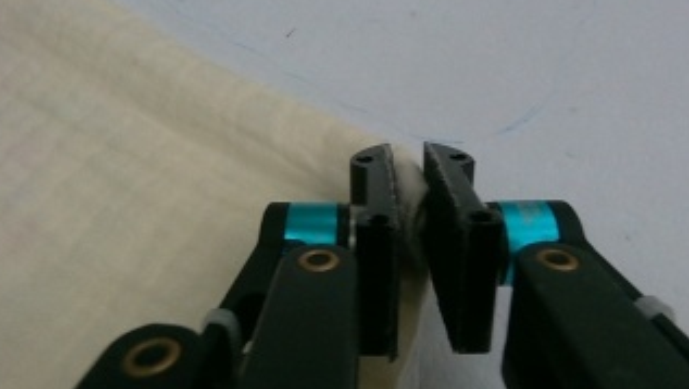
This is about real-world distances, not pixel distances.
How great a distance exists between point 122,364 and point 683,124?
5.86 inches

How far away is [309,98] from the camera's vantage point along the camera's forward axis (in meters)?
0.13

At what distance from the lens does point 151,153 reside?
0.395 feet

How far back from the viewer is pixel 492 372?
3.88 inches

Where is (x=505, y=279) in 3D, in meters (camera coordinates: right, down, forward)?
(0.026, 0.014, 0.076)

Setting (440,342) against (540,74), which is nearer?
(440,342)

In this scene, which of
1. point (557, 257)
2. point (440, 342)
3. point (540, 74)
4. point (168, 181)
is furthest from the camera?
point (540, 74)

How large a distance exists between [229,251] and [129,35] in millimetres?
69

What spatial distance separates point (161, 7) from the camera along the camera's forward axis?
14.5 cm

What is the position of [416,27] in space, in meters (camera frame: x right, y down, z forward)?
(0.023, -0.053, 0.145)

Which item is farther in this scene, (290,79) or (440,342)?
(290,79)

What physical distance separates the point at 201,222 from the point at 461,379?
67mm

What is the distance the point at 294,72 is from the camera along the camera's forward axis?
135 millimetres

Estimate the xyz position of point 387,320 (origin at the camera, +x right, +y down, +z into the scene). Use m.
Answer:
(0.007, 0.020, 0.077)

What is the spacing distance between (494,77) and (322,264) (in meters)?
0.10

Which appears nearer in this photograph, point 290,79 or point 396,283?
point 396,283

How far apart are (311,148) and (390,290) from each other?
0.04 m

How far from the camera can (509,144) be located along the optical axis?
0.411ft

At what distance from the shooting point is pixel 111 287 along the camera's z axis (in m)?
0.10

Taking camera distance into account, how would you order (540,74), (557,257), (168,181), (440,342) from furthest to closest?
(540,74) > (168,181) > (440,342) > (557,257)

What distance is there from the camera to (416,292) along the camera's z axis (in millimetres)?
90

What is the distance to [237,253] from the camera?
4.02 inches
